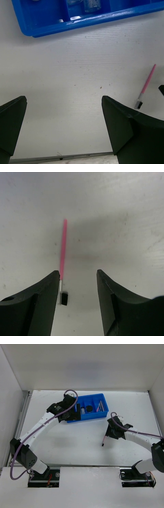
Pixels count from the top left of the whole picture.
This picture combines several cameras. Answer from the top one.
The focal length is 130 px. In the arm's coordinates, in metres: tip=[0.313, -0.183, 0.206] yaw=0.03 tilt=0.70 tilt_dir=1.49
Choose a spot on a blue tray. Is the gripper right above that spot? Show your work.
Blue tray: pixel (94, 20)
Going straight down, the gripper lands at: (58, 75)
Error right in the image ≈ 0.065 m
Error up in the image ≈ 0.111 m
Image right, in the arm's axes = (cos(yaw), sin(yaw)) = (cos(0.03), sin(0.03)) = (1.000, 0.030)
Image up, in the arm's axes = (-sin(yaw), cos(yaw)) = (-0.030, 1.000)
Move = error right × image right + error up × image up = 0.065 × (1.000, 0.030) + 0.111 × (-0.030, 1.000) = (0.062, 0.113) m
Goal = tip + move = (0.313, -0.183) + (0.062, 0.113) = (0.375, -0.070) m
Length of the move = √(0.062² + 0.113²) = 0.129 m
Lined up (within 0.02 m)? 0.129 ≥ 0.02, so no
